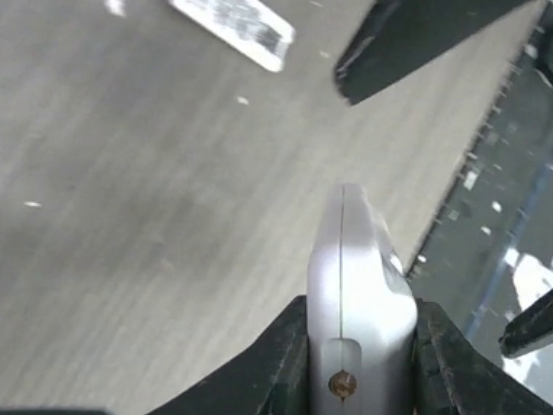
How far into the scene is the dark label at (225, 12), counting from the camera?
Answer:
The dark label at (225, 12) sits about 27.4 centimetres away.
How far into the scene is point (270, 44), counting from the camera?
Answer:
Point (270, 44) sits about 28.8 centimetres away.
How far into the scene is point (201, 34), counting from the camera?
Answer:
Point (201, 34) sits about 27.1 centimetres away.
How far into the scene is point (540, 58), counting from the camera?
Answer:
Point (540, 58) sits about 37.8 centimetres away.
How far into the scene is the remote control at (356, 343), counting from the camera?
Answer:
The remote control at (356, 343) sits about 11.0 centimetres away.
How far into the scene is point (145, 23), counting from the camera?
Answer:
Point (145, 23) sits about 26.0 centimetres away.
